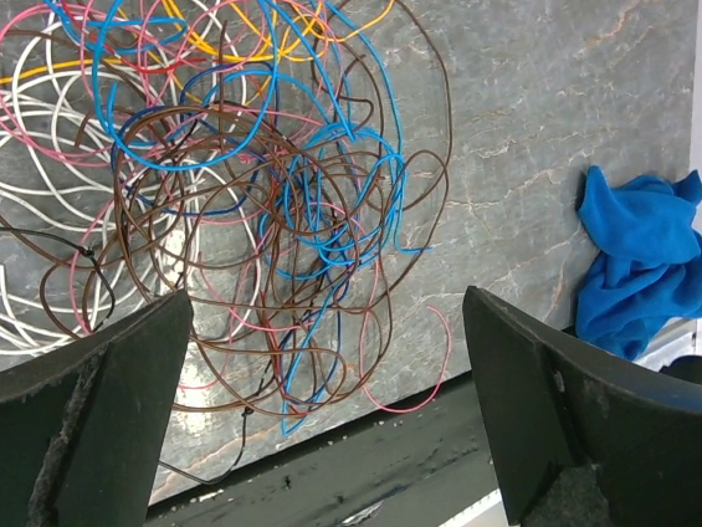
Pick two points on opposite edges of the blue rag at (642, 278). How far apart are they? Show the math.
Real span ≈ 19.1 cm
Edges: (641, 352), (645, 176)
Span in pixels = √((645 - 641)² + (352 - 176)²) = 176 px
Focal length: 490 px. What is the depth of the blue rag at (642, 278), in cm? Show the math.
Distance from the camera = focal length × real span / span in pixels = 490 × 19.1 / 176 = 53.2 cm
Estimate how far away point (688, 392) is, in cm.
7.2
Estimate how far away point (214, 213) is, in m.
0.258
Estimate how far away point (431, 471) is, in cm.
39.0
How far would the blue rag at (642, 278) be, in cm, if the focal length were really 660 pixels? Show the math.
Distance from the camera = focal length × real span / span in pixels = 660 × 19.1 / 176 = 71.6 cm
